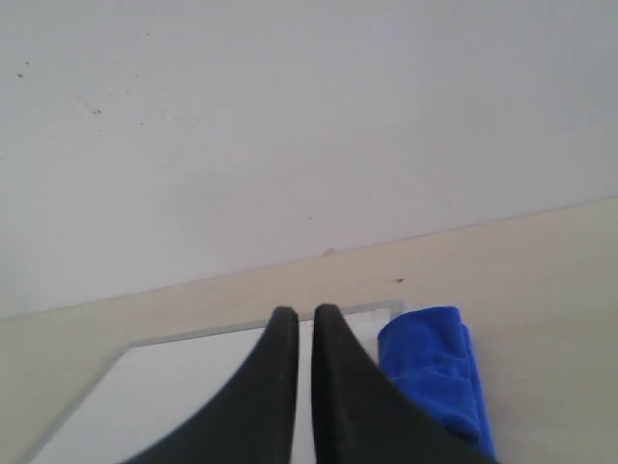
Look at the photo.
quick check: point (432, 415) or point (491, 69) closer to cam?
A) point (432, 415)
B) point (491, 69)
A
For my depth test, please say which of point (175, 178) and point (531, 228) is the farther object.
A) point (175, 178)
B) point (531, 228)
A
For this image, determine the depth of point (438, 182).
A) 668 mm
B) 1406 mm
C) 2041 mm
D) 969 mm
A
